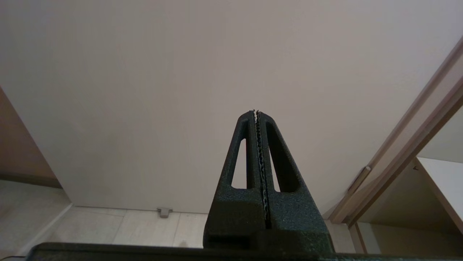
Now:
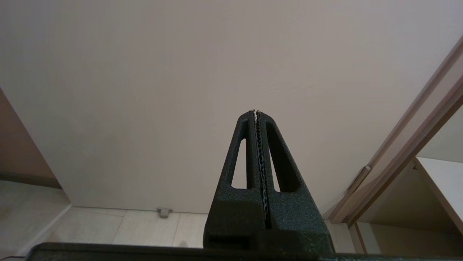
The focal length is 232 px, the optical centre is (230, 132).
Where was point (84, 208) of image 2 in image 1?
[84, 208]
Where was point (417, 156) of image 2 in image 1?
[417, 156]
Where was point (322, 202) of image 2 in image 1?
[322, 203]
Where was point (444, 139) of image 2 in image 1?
[444, 139]
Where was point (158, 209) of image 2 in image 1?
[158, 209]
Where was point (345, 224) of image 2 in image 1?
[346, 225]
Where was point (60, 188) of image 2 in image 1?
[60, 188]
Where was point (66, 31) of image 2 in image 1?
[66, 32]
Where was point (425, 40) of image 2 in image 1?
[425, 40]
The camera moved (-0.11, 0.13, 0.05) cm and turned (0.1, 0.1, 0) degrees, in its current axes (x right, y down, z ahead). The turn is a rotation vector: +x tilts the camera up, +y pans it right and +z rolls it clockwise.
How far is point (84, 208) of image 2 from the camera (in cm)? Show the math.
In image 1: (84, 208)
Lens distortion: small
Without the rotation = (84, 208) rotated by (-0.1, -0.1, 0) degrees = (83, 209)
Shift in x = 83 - 84 = -1 px, too small to triangulate
Estimated depth ~ 85.2 cm
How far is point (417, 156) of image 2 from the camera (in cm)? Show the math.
In image 1: (417, 156)
Lens distortion: small
Without the rotation = (417, 156) rotated by (-0.1, -0.1, 0) degrees = (416, 156)
Shift in x = 416 - 417 = -1 px, too small to triangulate
Estimated depth ~ 59.9 cm
